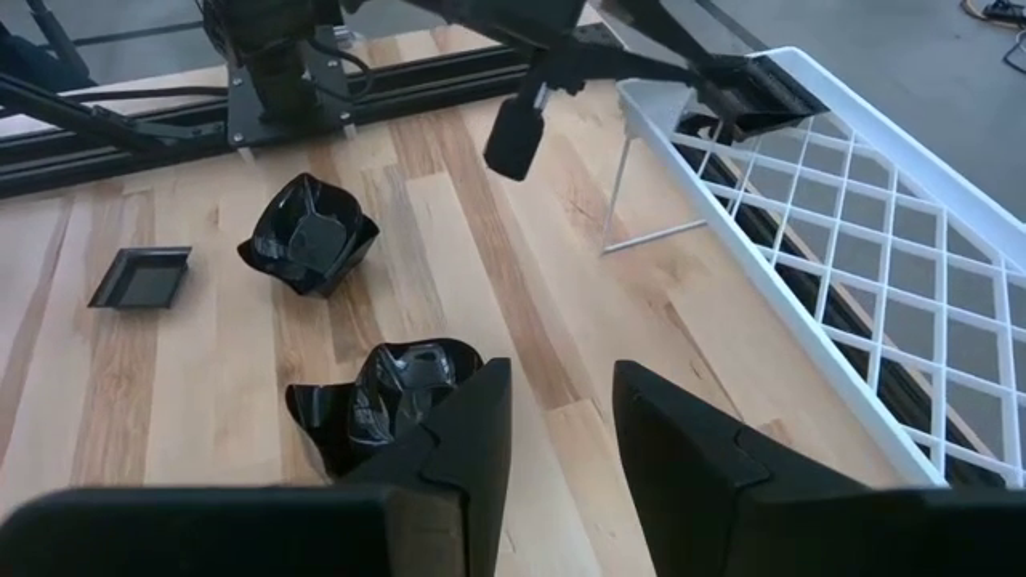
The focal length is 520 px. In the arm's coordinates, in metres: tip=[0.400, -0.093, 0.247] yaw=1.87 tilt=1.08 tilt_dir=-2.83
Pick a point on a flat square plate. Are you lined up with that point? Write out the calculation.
Flat square plate: at (754, 98)
Going straight down, the gripper lands: below the picture
Error right in the picture ~ 0.132 m
Error up in the picture ~ 0.235 m
Picture right, in the arm's axes = (cos(yaw), sin(yaw)) = (cos(1.87), sin(1.87)) = (-0.295, 0.956)
Picture up, in the arm's axes = (-sin(yaw), cos(yaw)) = (-0.956, -0.295)
Move = error right * picture right + error up * picture up = 0.132 * (-0.295, 0.956) + 0.235 * (-0.956, -0.295) = (-0.264, 0.057) m
New position = tip + move = (0.400, -0.093) + (-0.264, 0.057) = (0.136, -0.036) m
Length of the move = sqrt((-0.264)**2 + 0.057**2) = 0.270 m
Lined up (within 0.02 m)? 0.270 >= 0.02, so no
